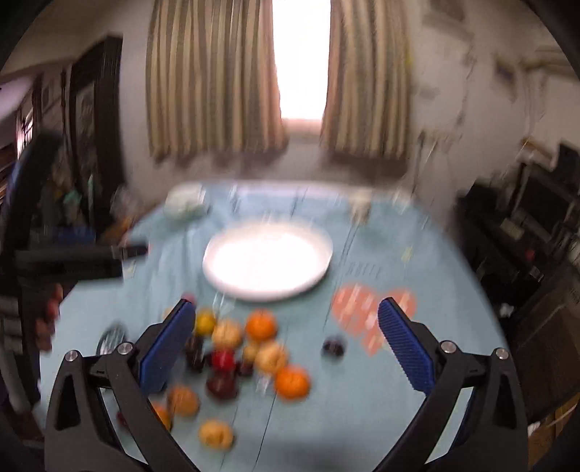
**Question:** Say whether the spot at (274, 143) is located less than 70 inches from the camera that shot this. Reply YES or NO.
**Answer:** YES

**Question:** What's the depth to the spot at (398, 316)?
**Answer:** 9.0 centimetres

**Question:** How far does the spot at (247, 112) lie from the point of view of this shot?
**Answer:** 98.3 centimetres

